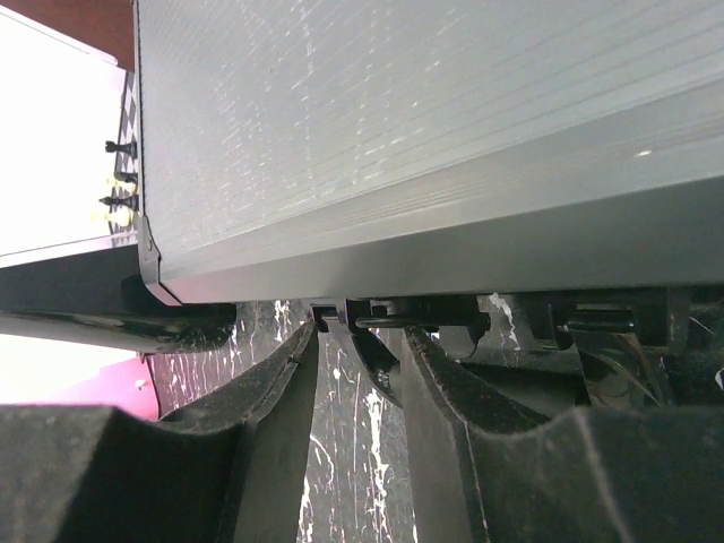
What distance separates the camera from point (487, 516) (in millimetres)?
57

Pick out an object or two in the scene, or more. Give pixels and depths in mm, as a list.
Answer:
- case [453,136]: 73 mm

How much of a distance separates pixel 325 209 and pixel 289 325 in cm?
23.1

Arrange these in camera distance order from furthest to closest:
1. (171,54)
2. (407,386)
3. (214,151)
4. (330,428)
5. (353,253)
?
(330,428), (171,54), (214,151), (407,386), (353,253)

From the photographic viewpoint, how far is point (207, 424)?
66 millimetres

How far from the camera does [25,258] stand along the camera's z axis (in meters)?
0.710

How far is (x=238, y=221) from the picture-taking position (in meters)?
0.142

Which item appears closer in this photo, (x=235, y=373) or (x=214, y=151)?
(x=214, y=151)

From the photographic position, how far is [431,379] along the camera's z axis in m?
0.095

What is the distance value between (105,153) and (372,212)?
87.5cm

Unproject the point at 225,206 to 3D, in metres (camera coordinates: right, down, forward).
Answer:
(-0.046, -0.023, 0.149)

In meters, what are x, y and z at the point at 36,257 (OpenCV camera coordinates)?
(-0.534, -0.031, 0.719)

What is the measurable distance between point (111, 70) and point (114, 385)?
0.489 metres

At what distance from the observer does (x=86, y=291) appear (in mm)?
349

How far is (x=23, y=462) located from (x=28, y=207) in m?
0.875

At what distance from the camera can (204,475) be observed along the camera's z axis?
50 mm

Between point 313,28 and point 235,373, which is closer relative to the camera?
point 313,28

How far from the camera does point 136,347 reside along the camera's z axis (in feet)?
1.292
